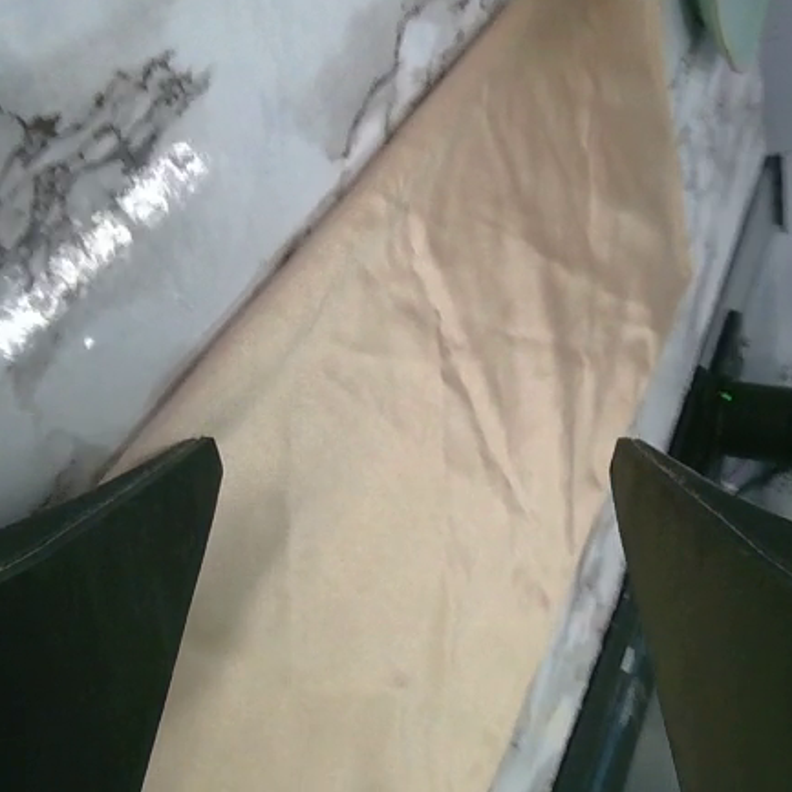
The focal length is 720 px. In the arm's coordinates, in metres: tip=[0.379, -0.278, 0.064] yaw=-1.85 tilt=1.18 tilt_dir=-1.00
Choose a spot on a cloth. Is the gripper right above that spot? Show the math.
Cloth: at (417, 403)
Spot straight below the gripper: (256, 433)
Offset right in the picture ≈ 0.069 m
Offset up in the picture ≈ -0.002 m
Picture right, in the arm's axes = (cos(yaw), sin(yaw)) = (cos(-1.85), sin(-1.85)) = (-0.276, -0.961)
Picture up, in the arm's axes = (-sin(yaw), cos(yaw)) = (0.961, -0.276)
Move = offset right × picture right + offset up × picture up = 0.069 × (-0.276, -0.961) + (-0.002) × (0.961, -0.276) = (-0.021, -0.066) m
Target = tip + move = (0.379, -0.278) + (-0.021, -0.066) = (0.358, -0.344) m
Length of the move = √((-0.021)² + (-0.066)²) = 0.069 m
Lined up (within 0.02 m)? 0.069 ≥ 0.02, so no
